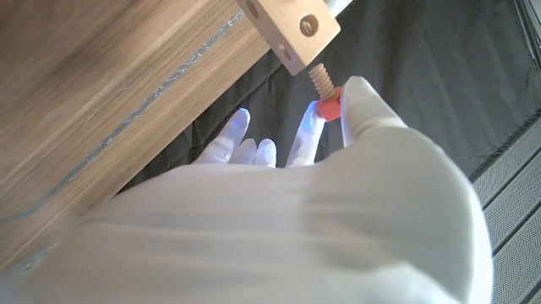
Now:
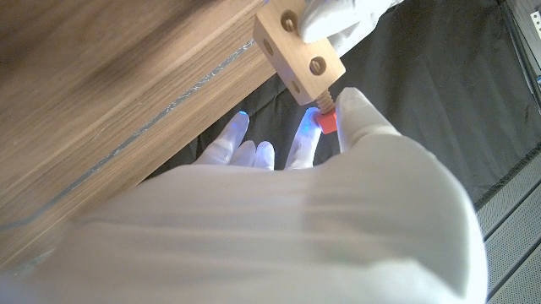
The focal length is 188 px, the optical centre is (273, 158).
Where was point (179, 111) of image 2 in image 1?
[168, 95]
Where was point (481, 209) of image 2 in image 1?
[478, 179]
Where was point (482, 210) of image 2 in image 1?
[479, 180]
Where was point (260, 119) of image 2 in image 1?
[254, 102]
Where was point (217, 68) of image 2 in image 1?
[203, 48]
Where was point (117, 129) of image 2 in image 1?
[105, 116]
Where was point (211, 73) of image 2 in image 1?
[197, 53]
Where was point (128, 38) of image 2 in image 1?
[101, 15]
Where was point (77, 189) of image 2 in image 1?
[74, 180]
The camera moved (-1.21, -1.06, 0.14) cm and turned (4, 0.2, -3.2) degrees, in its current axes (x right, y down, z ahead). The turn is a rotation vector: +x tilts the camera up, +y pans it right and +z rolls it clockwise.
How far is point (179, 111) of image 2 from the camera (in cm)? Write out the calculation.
In image 1: (168, 95)
Lens distortion: small
Without the rotation = (168, 95) rotated by (-4, -0.2, 3.2) degrees = (173, 104)
Disparity in y = 104 − 111 = -7 px, too small to triangulate
Depth ≈ 33.1 cm
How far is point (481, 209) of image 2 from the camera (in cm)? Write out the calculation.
In image 1: (478, 179)
Lens distortion: small
Without the rotation = (478, 179) rotated by (-4, -0.2, 3.2) degrees = (477, 204)
Disparity in y = 204 − 209 = -5 px, too small to triangulate
Depth ≈ 71.2 cm
